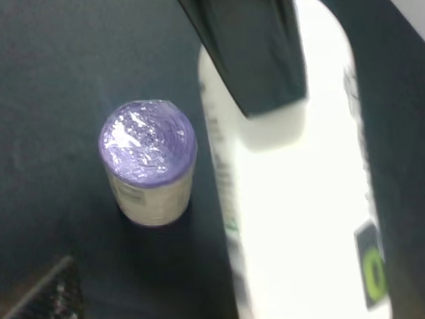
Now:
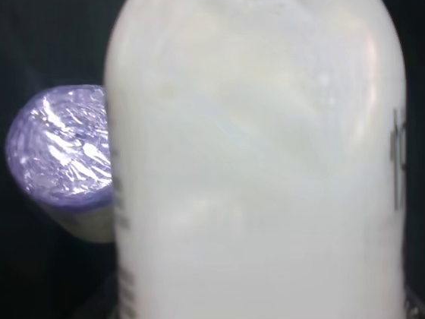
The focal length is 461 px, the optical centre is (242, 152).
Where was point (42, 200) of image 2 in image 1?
[126, 178]
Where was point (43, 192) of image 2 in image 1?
[127, 173]
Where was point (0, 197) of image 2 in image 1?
[73, 191]
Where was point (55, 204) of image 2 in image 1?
[134, 182]
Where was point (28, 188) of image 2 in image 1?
[116, 170]
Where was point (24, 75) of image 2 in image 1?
[91, 97]
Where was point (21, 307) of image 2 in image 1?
[90, 276]
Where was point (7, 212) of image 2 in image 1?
[79, 202]
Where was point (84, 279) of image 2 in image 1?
[139, 256]
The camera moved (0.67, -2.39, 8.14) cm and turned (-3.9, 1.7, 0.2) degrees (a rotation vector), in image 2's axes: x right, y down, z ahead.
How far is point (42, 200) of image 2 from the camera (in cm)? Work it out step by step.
Same point in image 1: (126, 178)
Lens distortion: small
With the camera's turn undone = (126, 178) rotated by (3.9, -1.7, -0.2) degrees = (112, 147)
Disparity in x = 112 - 42 = 70 px
Pixels from centre = 112 - 242 = -130 px
Depth = (focal length * move right - pixels from centre * move ahead) / disparity = (461 * 0.67 - (-130) * 8.14) / 70 = (308.87 - (-1058.2)) / 70 = 1367.07 / 70 = 19.5 cm
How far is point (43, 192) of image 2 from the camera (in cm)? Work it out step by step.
Same point in image 1: (127, 173)
Lens distortion: small
With the camera's turn undone = (127, 173) rotated by (3.9, -1.7, -0.2) degrees = (112, 142)
Disparity in x = 112 - 43 = 69 px
Pixels from centre = 112 - 242 = -130 px
Depth = (focal length * move right - pixels from centre * move ahead) / disparity = (461 * 0.67 - (-130) * 8.14) / 69 = (308.87 - (-1058.2)) / 69 = 1367.07 / 69 = 19.8 cm
